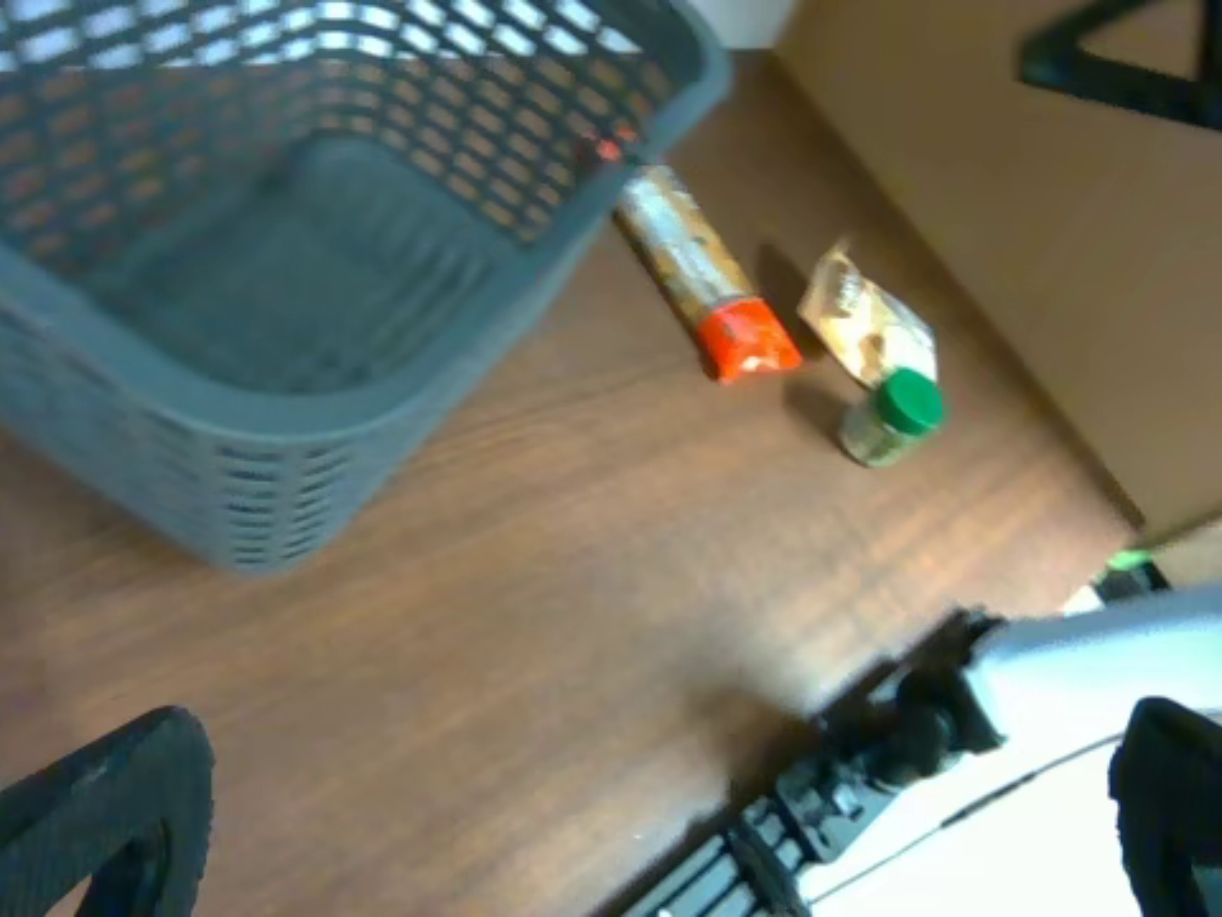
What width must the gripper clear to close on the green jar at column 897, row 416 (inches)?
2.5 in
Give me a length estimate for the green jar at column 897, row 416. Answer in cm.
Roughly 10.0 cm at its longest.
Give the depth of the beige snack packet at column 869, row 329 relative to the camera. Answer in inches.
33.9 in or so.
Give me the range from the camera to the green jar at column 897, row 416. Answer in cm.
Roughly 75.1 cm.
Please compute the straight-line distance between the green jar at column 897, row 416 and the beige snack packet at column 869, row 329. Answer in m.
Close to 0.146 m.
